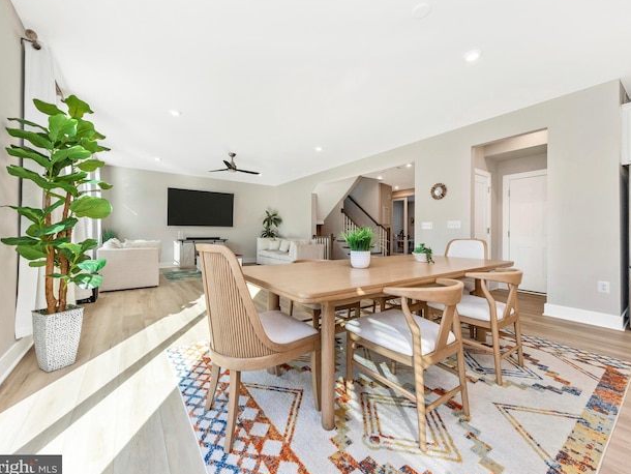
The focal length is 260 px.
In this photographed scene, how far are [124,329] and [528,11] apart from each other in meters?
4.38

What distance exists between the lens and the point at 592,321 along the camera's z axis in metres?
2.83

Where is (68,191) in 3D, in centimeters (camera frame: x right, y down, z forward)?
(-176, -32, 181)

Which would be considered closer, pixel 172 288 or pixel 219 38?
pixel 219 38

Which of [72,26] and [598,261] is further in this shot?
[598,261]

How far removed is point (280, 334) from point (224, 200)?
7.30 meters

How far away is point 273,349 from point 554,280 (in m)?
3.54

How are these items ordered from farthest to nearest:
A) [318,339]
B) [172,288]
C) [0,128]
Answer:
[172,288] > [0,128] > [318,339]

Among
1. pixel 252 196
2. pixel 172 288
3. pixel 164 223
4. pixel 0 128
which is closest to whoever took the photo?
pixel 0 128

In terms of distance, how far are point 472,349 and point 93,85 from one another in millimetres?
4735

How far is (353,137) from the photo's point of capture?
4406mm

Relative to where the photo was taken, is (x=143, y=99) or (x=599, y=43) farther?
(x=143, y=99)

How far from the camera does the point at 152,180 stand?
6928mm

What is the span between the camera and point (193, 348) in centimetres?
219

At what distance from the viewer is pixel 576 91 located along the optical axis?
289cm

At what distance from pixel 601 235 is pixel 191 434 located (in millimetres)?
4053

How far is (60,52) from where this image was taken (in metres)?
2.31

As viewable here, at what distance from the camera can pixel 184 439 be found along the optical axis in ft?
4.06

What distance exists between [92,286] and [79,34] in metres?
2.07

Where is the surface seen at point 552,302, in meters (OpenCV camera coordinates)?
(2.79, 0.77, 3.10)

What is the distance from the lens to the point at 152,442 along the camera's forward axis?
121 centimetres

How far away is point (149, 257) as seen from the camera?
14.6 feet

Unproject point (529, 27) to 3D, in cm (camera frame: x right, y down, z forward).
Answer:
(168, -165, 203)
